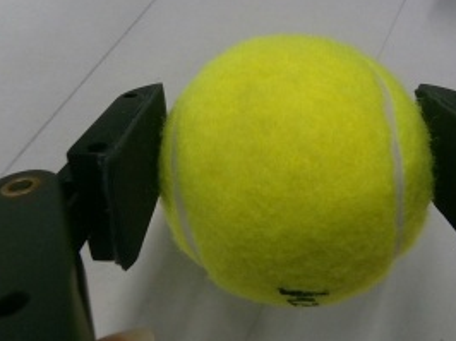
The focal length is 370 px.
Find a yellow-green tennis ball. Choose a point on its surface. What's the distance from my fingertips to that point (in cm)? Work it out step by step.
Where the fingertips would meet: pixel (282, 126), depth ≈ 10.8 cm
Yellow-green tennis ball: pixel (297, 161), depth ≈ 6.1 cm
Forward = object depth − fingertip depth = 6.1 − 10.8 = -4.7 cm
Right of the fingertips ≈ 0.0 cm
Down from the fingertips ≈ 0.8 cm
Straight-line distance = √(forward² + right² + down²) = √((-4.7)² + 0.0² + 0.8²) = 4.8 cm
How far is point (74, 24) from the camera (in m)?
0.142
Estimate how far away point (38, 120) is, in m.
0.126
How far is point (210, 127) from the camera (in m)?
0.066
